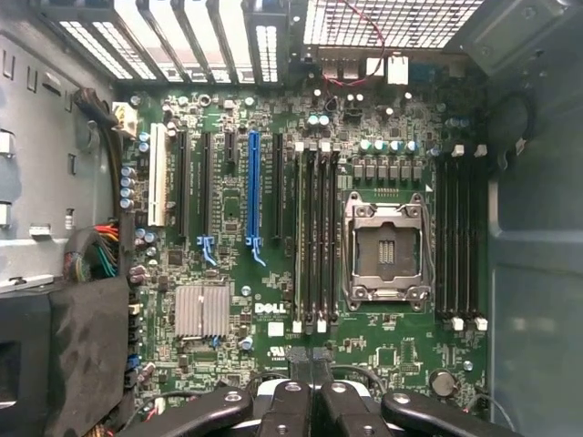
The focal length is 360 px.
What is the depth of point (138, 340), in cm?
30.9
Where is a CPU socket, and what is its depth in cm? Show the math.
Position in the image: (383, 255)
Opposite edges: (386, 203), (386, 301)
Size in the image = 301 - 203 = 98 px
Real size ≈ 8.6 cm
Distance from the camera = focal length * real size / size in the image = 360 * 8.6 / 98 = 31.6 cm
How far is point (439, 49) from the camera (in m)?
0.289
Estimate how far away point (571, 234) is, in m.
0.230
